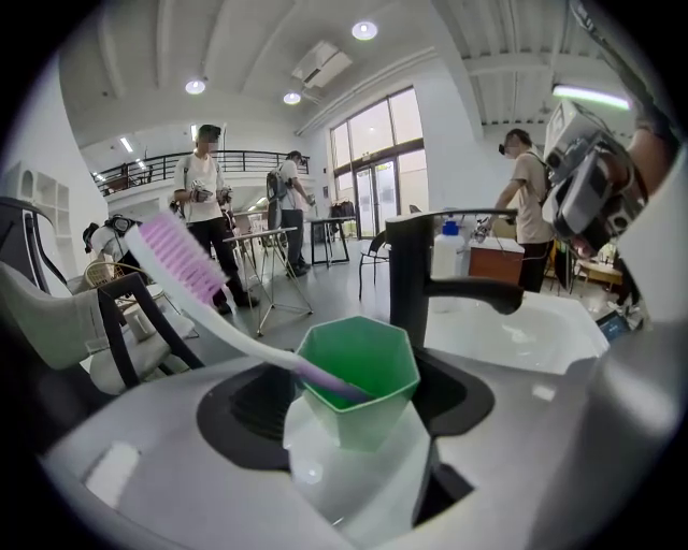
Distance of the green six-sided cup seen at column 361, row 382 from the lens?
Approx. 10 cm
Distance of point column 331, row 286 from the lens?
Approx. 177 cm
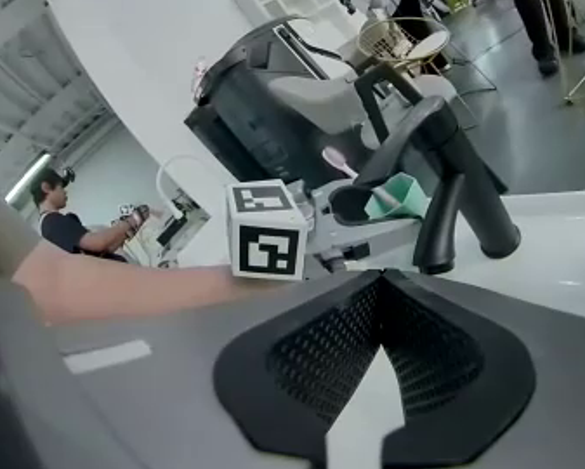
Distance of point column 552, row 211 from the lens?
Approx. 18 cm
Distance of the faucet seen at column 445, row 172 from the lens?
Approx. 18 cm
